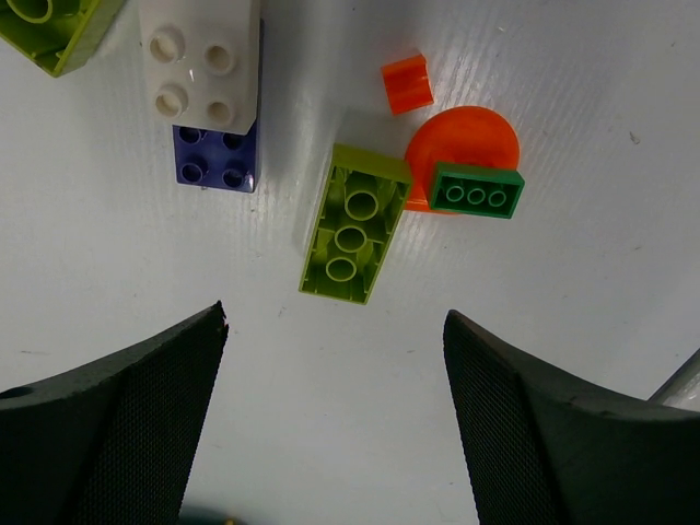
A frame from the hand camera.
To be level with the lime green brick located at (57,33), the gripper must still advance 58 mm.
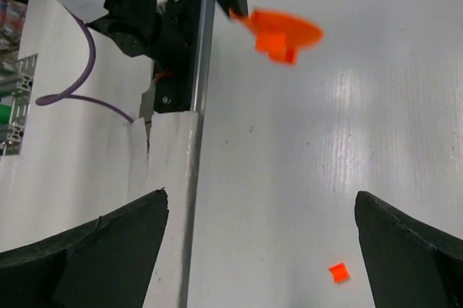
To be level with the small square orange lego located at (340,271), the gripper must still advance 46 mm.
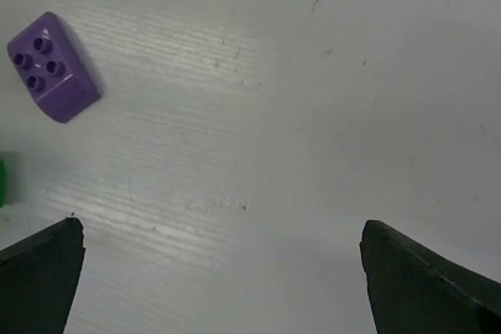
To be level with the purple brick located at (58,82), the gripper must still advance 142 mm.
